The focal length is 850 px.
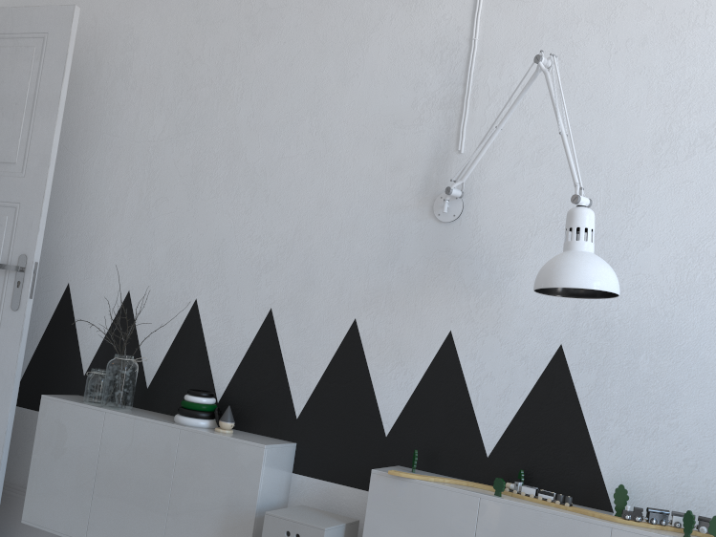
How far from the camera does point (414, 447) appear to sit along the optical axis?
2465 millimetres

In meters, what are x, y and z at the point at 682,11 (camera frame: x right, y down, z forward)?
(0.85, -0.68, 2.30)

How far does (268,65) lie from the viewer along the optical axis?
115 inches

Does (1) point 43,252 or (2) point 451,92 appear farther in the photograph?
(1) point 43,252

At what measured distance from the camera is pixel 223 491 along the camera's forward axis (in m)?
2.54

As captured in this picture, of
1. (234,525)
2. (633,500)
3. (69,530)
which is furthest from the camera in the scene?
(69,530)

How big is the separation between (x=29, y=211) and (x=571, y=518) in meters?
2.16

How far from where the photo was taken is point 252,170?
288cm

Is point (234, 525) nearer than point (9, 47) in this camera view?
Yes

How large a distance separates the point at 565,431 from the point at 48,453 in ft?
5.78

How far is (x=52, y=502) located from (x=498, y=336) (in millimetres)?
1639

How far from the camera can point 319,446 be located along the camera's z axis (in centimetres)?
261

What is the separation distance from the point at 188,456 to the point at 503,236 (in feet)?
3.86

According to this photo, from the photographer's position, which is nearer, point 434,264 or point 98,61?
point 434,264

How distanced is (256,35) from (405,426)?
144cm

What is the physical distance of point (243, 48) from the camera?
2.98 m

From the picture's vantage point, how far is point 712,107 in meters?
2.23

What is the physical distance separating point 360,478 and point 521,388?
563mm

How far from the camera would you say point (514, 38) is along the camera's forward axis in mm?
2506

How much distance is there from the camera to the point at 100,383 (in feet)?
9.50

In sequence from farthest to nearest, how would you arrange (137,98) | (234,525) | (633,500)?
1. (137,98)
2. (234,525)
3. (633,500)

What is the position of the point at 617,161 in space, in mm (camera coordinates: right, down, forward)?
(694, -285, 2320)

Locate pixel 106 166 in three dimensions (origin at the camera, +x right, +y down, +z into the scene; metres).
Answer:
(-0.96, -0.39, 3.21)
